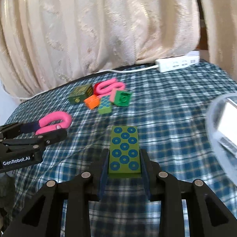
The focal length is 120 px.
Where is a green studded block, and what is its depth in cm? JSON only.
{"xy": [125, 151], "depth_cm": 11.7}
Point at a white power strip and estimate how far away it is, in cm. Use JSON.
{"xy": [177, 63], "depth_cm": 37.1}
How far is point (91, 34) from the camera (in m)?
0.384
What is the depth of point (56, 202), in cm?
5.4
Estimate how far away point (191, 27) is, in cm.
26.0
